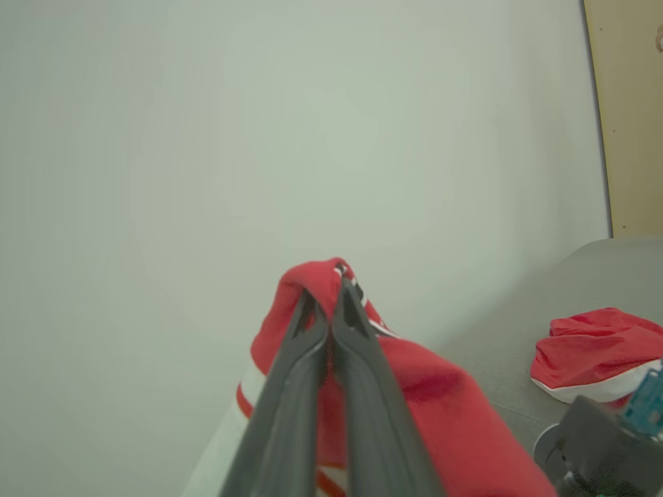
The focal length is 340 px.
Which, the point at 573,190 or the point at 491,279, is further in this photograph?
the point at 573,190

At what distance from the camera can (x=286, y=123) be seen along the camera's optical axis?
772 millimetres

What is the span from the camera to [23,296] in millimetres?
534

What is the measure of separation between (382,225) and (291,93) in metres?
0.393

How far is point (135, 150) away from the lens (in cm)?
61.7

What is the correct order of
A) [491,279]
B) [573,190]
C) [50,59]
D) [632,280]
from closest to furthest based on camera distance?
[50,59]
[632,280]
[491,279]
[573,190]

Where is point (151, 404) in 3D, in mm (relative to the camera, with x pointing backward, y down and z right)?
(-620, 300, -346)

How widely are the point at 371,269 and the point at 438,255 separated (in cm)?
24.8

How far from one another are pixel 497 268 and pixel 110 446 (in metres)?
1.173

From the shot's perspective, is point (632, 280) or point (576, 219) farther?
point (576, 219)

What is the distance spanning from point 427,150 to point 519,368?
638mm

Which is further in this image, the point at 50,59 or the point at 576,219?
the point at 576,219

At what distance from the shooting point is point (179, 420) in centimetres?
64.4

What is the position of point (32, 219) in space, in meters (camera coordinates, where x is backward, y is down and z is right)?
(-0.536, -0.049, -0.494)

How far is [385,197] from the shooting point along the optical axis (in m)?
0.905

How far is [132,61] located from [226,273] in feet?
1.418

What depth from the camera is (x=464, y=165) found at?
1059mm

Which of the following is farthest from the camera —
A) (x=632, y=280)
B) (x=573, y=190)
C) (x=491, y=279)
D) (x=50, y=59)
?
(x=573, y=190)

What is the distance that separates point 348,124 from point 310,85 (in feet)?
0.417

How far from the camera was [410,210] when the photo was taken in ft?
3.111

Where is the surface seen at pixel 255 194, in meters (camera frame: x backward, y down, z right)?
(-0.734, -0.118, -0.164)

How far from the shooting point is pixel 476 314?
1097 mm

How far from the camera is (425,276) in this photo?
978 mm
